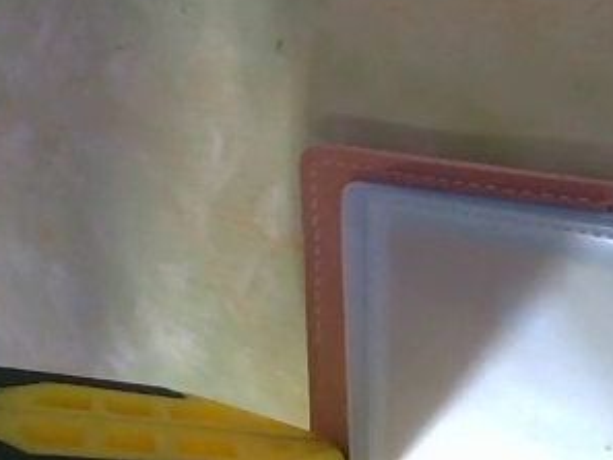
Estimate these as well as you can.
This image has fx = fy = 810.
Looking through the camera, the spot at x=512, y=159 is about 12.3 cm away.
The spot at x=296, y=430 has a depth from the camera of 15.8 cm.
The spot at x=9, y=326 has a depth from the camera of 25.9 cm.
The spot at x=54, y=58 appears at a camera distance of 20.9 cm.
